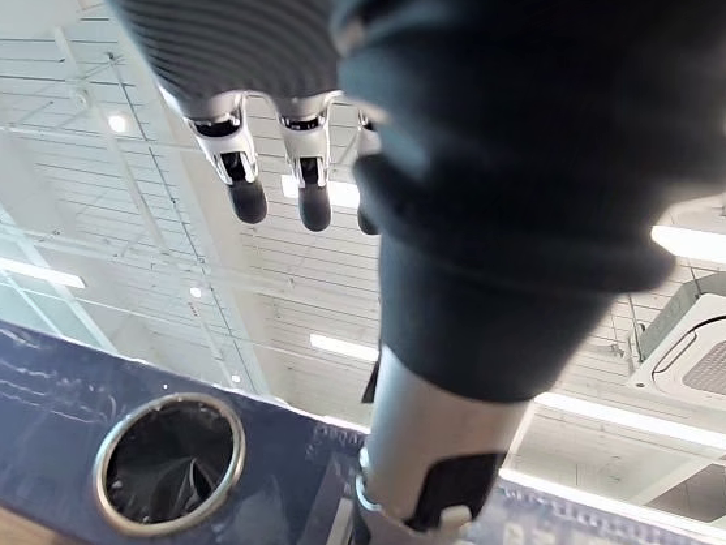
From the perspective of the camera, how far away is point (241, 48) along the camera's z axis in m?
0.067

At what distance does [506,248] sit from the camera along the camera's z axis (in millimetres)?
50

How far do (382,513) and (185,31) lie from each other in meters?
0.099

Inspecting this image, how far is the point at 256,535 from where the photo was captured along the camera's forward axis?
11.3 centimetres

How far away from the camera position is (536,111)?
0.042 m

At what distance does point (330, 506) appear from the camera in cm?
11.4

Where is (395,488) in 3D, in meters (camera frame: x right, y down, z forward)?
(0.007, 0.045, 0.080)

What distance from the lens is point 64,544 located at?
12.2 cm

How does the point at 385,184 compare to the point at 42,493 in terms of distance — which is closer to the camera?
the point at 385,184

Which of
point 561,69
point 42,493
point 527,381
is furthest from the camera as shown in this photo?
point 42,493

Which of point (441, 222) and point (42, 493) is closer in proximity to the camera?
point (441, 222)

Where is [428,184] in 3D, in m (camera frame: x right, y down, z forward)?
(0.008, -0.011, 0.051)

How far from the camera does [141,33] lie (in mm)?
67

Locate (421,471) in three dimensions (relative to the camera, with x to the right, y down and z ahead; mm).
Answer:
(12, 39, 76)

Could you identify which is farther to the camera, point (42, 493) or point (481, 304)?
point (42, 493)

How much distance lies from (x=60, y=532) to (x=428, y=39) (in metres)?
0.166

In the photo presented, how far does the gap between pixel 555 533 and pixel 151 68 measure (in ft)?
0.507

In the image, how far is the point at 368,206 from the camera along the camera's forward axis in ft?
0.192

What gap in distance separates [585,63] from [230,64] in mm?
57

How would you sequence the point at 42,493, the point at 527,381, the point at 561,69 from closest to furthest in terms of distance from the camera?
1. the point at 561,69
2. the point at 527,381
3. the point at 42,493

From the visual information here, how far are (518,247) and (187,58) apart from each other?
0.064 metres

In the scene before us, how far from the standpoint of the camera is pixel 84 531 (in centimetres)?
11.7

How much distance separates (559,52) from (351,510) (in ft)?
0.380
